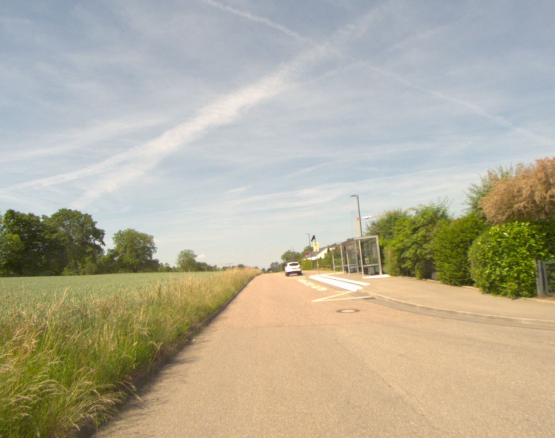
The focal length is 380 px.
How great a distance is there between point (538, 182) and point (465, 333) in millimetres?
5647

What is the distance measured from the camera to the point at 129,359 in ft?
13.9

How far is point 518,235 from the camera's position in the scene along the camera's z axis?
11717mm

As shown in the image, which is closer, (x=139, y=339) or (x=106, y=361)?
(x=106, y=361)

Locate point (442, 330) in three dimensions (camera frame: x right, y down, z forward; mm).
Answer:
(3957, 2715, 8994)

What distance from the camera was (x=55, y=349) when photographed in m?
3.72

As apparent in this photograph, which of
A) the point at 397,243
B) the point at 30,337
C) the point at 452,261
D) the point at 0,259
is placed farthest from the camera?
the point at 0,259

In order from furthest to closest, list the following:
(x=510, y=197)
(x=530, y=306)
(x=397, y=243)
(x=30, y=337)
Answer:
(x=397, y=243)
(x=510, y=197)
(x=530, y=306)
(x=30, y=337)

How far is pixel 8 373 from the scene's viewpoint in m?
2.68

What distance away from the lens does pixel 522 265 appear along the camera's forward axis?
37.8 ft

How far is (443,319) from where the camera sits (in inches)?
411

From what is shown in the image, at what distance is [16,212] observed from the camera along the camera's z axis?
2662 inches

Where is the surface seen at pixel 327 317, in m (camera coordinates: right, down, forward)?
(1.54, 3.12, 11.65)

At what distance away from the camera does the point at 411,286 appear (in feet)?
56.8

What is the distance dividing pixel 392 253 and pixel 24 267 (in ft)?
224

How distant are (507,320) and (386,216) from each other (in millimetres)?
17549

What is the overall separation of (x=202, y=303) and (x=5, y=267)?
7599cm

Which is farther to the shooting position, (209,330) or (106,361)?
(209,330)

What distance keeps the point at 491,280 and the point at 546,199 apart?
2.90 metres

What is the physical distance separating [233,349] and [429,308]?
685cm

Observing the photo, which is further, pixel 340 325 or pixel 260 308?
pixel 260 308

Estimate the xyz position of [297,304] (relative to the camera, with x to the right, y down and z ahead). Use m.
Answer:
(0.76, 3.56, 15.23)

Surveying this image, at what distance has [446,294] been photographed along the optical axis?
14219 mm
